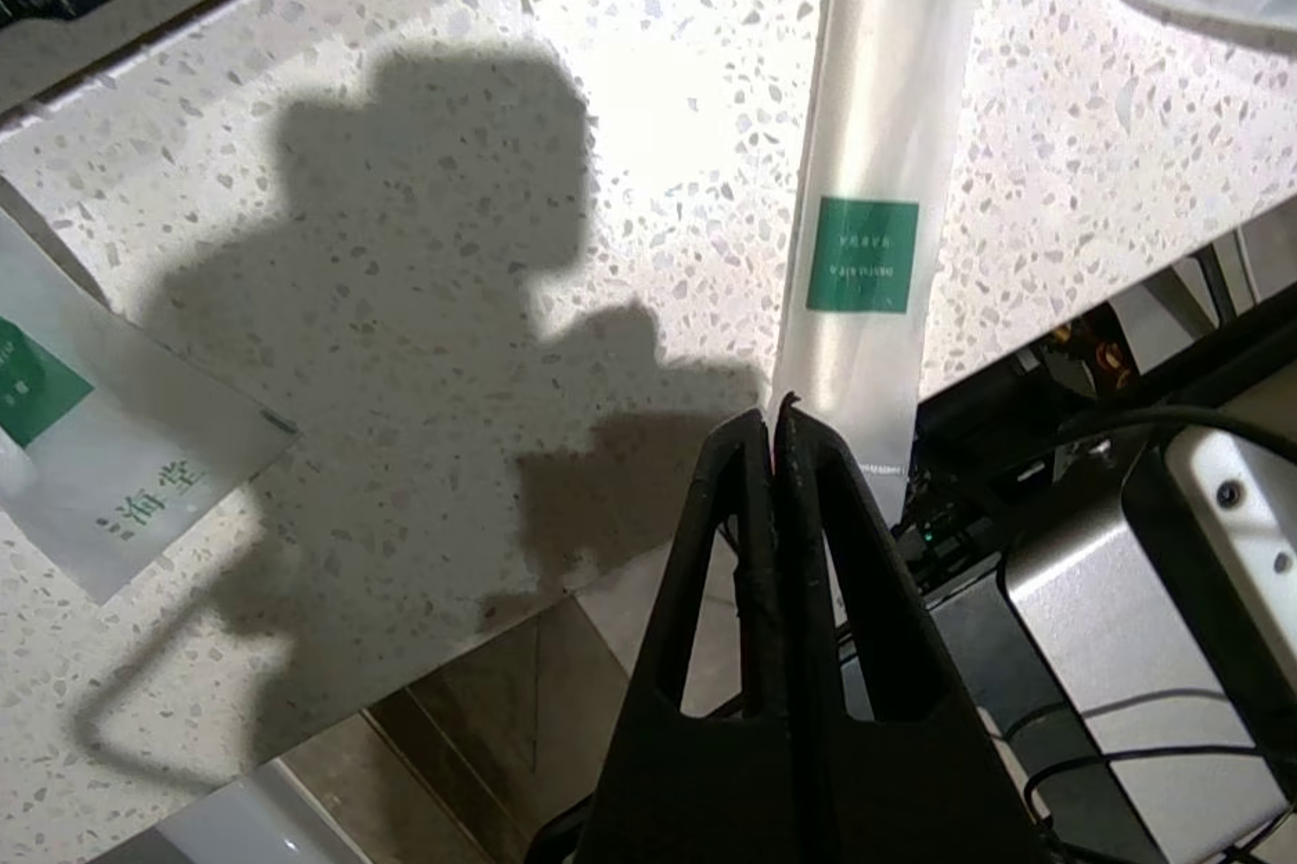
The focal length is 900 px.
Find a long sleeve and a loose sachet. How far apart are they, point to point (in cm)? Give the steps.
Long sleeve: pixel (871, 212), depth ≈ 22.3 cm
Loose sachet: pixel (17, 393), depth ≈ 19.5 cm
Difference in the image plane ≈ 19.8 cm
Depth difference = 22.3 - 19.5 = 2.8 cm
Distance = sqrt(difference in the image plane^2 + depth difference^2) = sqrt(19.8^2 + 2.8^2) = 20.0 cm
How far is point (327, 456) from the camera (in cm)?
23.7
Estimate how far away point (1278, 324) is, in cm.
40.2
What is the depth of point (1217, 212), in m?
0.250
